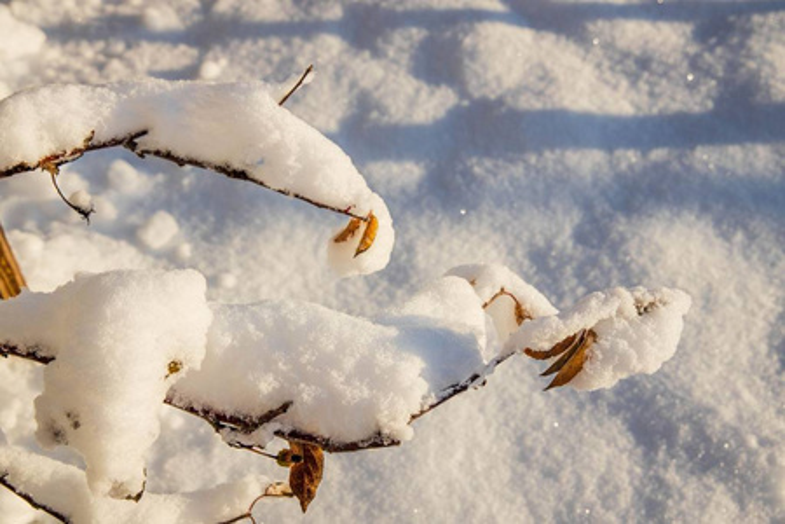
Operator: Planning a pinch grasp on the brown dried leaf located at (306, 472): how wide is it, in inches? Answer in JSON.
Robot: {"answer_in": 0.7}
Operator: If you measured the brown dried leaf located at (306, 472) with a tape, what would you get along its longest side, in inches? Answer in JSON.
Robot: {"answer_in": 1.5}
Operator: Longest visible extent of the thin twig located at (68, 203), in inches? Answer in JSON.
Robot: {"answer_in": 1.4}
